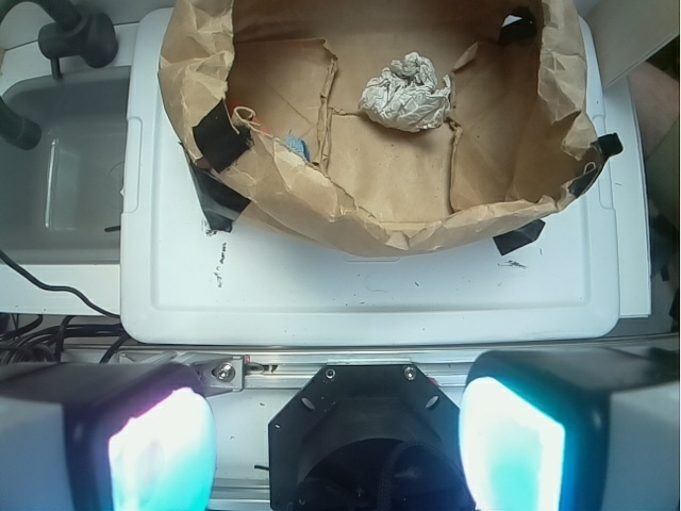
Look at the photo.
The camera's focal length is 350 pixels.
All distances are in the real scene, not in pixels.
Query: How far is the spot at pixel (43, 161) away from the spot at pixel (557, 266)?
Result: 46.9 centimetres.
Query: How far is the spot at pixel (104, 327) away from the spot at pixel (393, 23)?
Result: 35.2 centimetres.
Query: How far is the spot at pixel (590, 85) away from the spot at pixel (617, 294)?
Result: 18.2 centimetres.
Query: What's the range from the camera to the spot at pixel (617, 294)?
Result: 27.3 centimetres.
Query: How far is the spot at pixel (43, 161) from where the picture was taken?
Result: 31.4 centimetres.
Query: What's the range from the camera to the spot at pixel (590, 85)?
Result: 28.4 centimetres.
